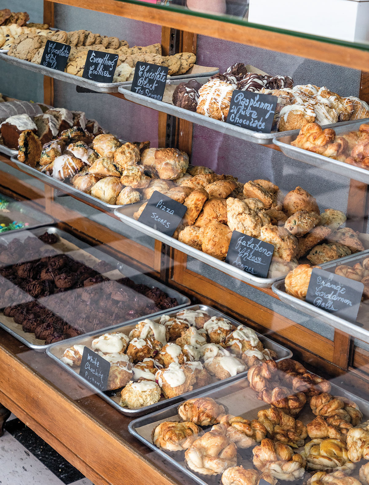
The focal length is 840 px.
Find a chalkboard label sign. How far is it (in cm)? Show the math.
Location: (335, 294)
Endpoints: (310, 280), (359, 306)
Apparent size = sqrt((359 - 310)^2 + (306 - 280)^2) = 55 px
Actual size: about 10.0 cm
Distance from the camera = focal length * actual size / apparent size = 840 * 10.0 / 55 = 152.7 cm
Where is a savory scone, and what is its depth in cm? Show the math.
Location: (327, 252)
Endpoints: (306, 257), (349, 248)
Apparent size = sqrt((349 - 306)^2 + (257 - 248)^2) = 44 px
Actual size: about 8.6 cm
Distance from the camera = focal length * actual size / apparent size = 840 * 8.6 / 44 = 164.2 cm
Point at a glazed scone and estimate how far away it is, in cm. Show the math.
Location: (139, 394)
Endpoints: (120, 400), (160, 389)
Apparent size = sqrt((160 - 120)^2 + (400 - 389)^2) = 41 px
Actual size: about 9.2 cm
Distance from the camera = focal length * actual size / apparent size = 840 * 9.2 / 41 = 188.5 cm
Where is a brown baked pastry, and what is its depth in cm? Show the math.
Location: (327, 455)
Endpoints: (302, 451), (354, 463)
Apparent size = sqrt((354 - 302)^2 + (463 - 451)^2) = 53 px
Actual size: about 10.6 cm
Distance from the camera = focal length * actual size / apparent size = 840 * 10.6 / 53 = 168.0 cm
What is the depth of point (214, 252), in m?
1.716
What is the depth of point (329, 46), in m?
1.353
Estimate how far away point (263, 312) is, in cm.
214.4
